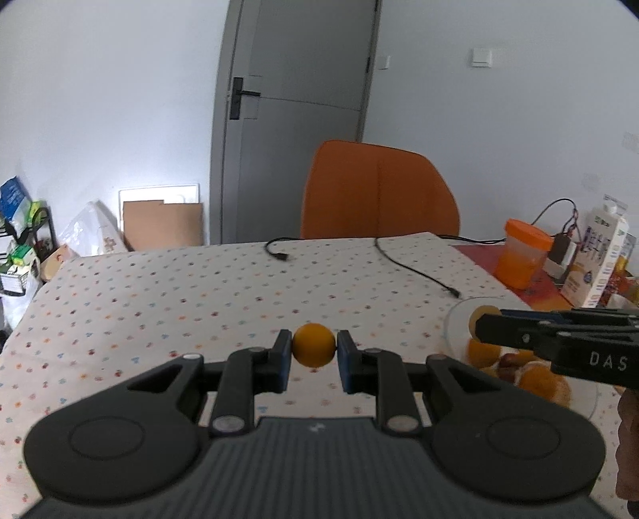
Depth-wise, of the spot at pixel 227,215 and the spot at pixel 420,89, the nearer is the spot at pixel 420,89.
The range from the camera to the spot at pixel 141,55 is one hundred two centimetres.
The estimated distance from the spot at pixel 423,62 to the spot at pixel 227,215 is one hundred thirty-three centimetres.
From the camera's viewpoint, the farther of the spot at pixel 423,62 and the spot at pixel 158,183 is the spot at pixel 158,183.
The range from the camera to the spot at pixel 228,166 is one hundred forty-nine centimetres.
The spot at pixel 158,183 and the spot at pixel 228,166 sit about forty centimetres from each other.
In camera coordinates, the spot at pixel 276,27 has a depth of one hundred nineteen centimetres.
